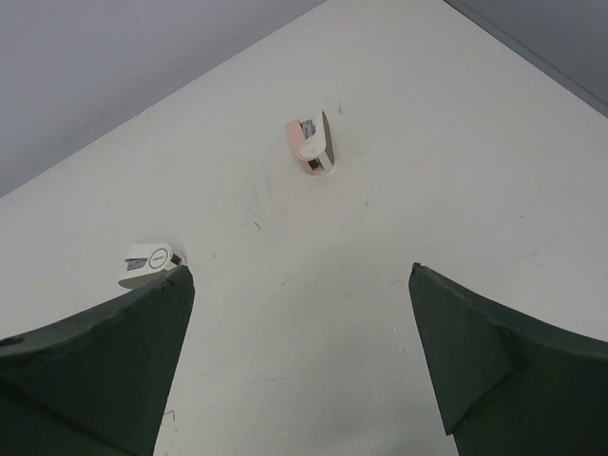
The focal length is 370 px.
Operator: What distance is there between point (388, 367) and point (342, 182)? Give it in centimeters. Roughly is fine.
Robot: 17 centimeters.
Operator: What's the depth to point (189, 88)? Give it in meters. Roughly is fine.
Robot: 0.51 meters.
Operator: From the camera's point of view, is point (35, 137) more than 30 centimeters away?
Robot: Yes.
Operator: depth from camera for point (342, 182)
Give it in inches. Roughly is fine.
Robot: 13 inches.
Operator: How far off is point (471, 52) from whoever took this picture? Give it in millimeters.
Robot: 362 millimeters.
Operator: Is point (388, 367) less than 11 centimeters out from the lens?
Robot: No.
